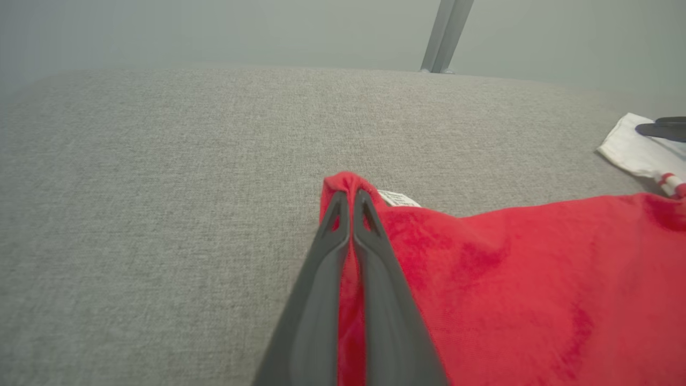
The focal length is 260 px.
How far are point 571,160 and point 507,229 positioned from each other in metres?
0.107

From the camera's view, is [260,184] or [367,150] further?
[367,150]

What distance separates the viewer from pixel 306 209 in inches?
5.56

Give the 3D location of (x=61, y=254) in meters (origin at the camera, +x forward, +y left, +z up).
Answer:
(0.114, 0.133, -0.034)

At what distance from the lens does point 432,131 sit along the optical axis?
201mm

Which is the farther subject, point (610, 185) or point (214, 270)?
point (610, 185)

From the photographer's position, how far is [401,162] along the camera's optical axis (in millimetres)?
173

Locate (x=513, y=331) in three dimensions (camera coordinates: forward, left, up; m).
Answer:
(0.108, -0.072, -0.064)

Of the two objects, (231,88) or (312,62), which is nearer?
(231,88)

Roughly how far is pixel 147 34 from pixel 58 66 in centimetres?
20.7

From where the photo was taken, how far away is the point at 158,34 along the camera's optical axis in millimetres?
474

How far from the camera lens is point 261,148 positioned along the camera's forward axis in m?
0.171

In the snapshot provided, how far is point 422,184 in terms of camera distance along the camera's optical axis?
160 mm

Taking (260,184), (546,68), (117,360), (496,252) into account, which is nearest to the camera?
(117,360)

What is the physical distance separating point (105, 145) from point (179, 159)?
56mm

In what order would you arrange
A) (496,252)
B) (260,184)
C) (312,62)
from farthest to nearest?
1. (312,62)
2. (260,184)
3. (496,252)

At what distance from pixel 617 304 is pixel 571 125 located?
175 millimetres

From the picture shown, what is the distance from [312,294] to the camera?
63mm

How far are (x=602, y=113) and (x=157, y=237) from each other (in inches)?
15.51

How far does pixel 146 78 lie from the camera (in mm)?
232

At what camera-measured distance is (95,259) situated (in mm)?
114

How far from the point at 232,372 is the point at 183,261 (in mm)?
53

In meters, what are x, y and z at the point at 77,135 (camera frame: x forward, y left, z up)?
(0.170, 0.184, 0.032)
